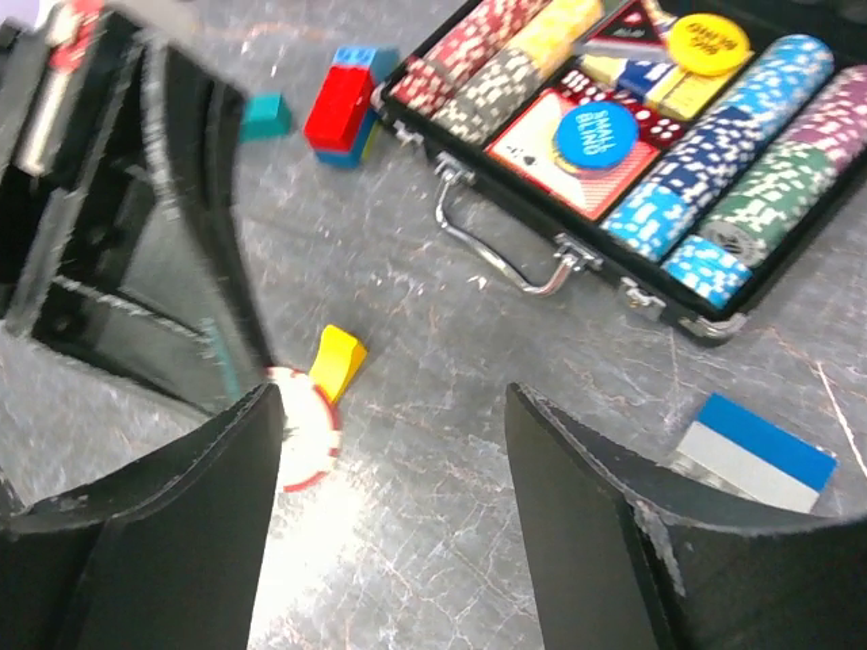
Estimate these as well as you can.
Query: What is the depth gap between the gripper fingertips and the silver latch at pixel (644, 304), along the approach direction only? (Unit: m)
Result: 0.141m
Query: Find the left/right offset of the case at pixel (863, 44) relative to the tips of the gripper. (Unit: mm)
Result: Right 286mm
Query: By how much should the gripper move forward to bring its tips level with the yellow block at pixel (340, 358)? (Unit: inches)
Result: 5.7in
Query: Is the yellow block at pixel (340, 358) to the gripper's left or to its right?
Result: Left
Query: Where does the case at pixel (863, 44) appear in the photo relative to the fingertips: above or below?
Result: Above
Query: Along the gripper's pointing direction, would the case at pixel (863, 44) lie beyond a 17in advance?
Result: No
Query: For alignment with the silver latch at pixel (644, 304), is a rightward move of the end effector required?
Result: Yes
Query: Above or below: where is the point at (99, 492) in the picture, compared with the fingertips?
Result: Below
